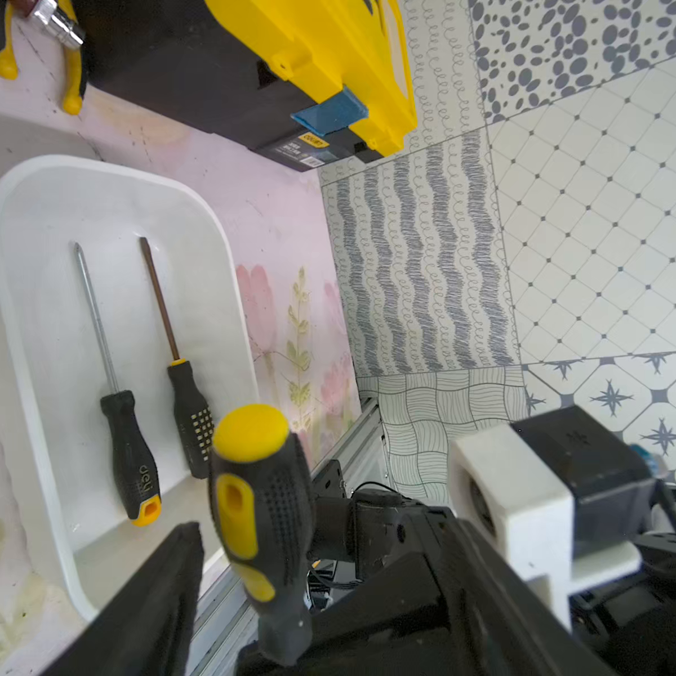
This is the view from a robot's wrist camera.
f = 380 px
> If the gripper moves 93 mm in the direction it points, is it still short of the black-handled screwdriver at 132,458, or not?
yes
> What lateral correction lines the TCP up with the black-and-yellow screwdriver at 259,475 (millimeters)? Roughly is fine.
My estimate is 14 mm left.
> The black-handled screwdriver at 132,458 sideways from the fingers: how far (millimeters)? Roughly is fine.
130 mm left to line up with the black-handled screwdriver at 132,458.
> Work out whether, in its camera frame, the gripper shifts up or down to point straight at the black-and-yellow screwdriver at 259,475.
Needs to go up.
